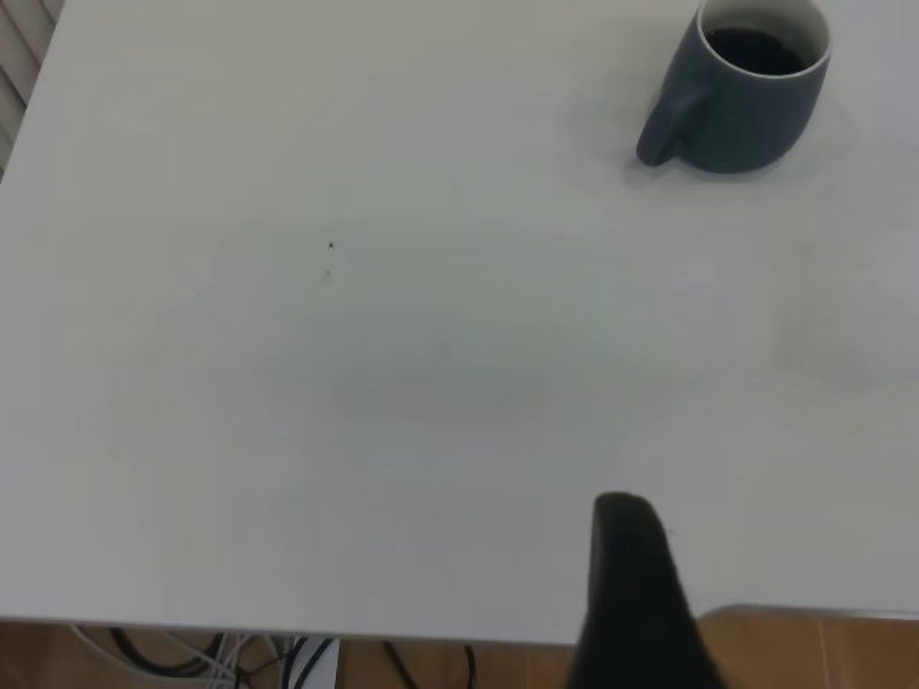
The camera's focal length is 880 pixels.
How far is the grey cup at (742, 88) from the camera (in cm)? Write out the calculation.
Physical span: about 9.3 cm
Opposite edges: (673, 59), (811, 117)
Span in pixels = sqrt((811 - 673)^2 + (117 - 59)^2) = 150 px
Distance = focal length * physical span / span in pixels = 880 * 9.3 / 150 = 54.6 cm
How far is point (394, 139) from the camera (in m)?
0.589
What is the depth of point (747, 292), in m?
0.541
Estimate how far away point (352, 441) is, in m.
0.498
